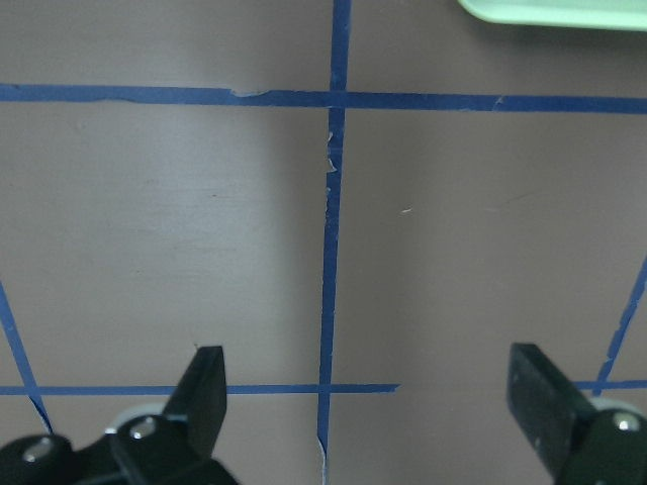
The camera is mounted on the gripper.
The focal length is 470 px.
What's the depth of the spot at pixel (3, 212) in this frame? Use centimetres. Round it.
Somewhere near 31 centimetres.
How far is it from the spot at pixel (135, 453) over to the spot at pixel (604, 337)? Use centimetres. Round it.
Just about 39 centimetres.
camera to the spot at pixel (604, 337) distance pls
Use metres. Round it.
The camera is 0.38 metres from the spot at pixel (604, 337).
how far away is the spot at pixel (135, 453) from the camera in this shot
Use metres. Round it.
0.09 metres.
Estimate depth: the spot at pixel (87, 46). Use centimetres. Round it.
That's 27 centimetres.
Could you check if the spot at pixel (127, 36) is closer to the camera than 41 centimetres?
Yes.
